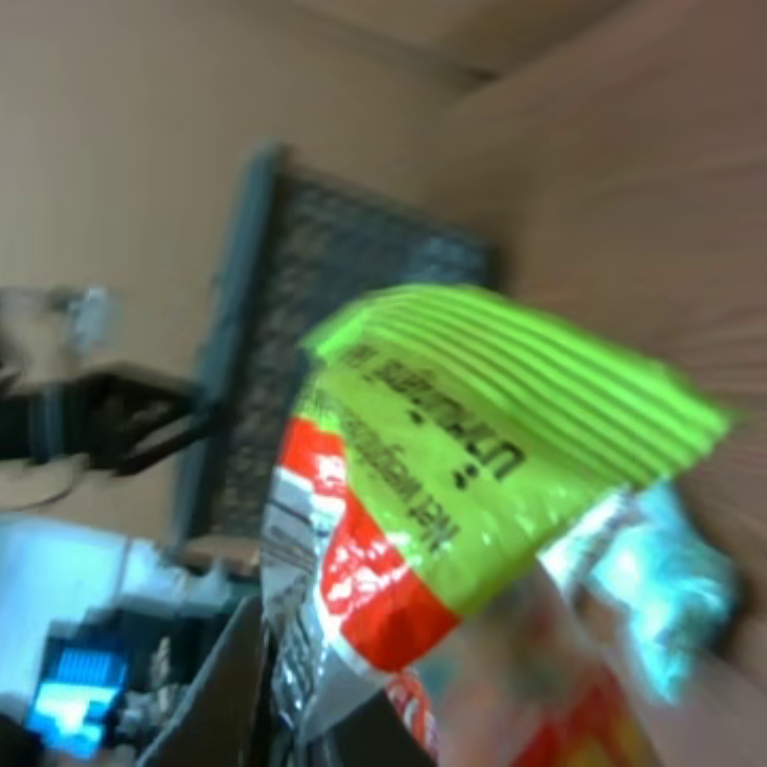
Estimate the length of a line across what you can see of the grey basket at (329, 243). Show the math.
Actual size ≈ 35.8 cm
Edge pixels: (224, 533), (380, 199)
Size in pixels = √((380 - 224)² + (533 - 199)²) = 369 px
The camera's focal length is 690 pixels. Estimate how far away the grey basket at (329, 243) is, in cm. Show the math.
Distance = focal length × actual size / size in pixels = 690 × 35.8 / 369 = 66.9 cm
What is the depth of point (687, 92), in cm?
46.9
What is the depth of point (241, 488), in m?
0.670
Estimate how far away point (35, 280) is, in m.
0.910
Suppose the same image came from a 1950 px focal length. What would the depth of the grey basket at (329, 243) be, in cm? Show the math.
Distance = focal length × actual size / size in pixels = 1950 × 35.8 / 369 = 189.2 cm
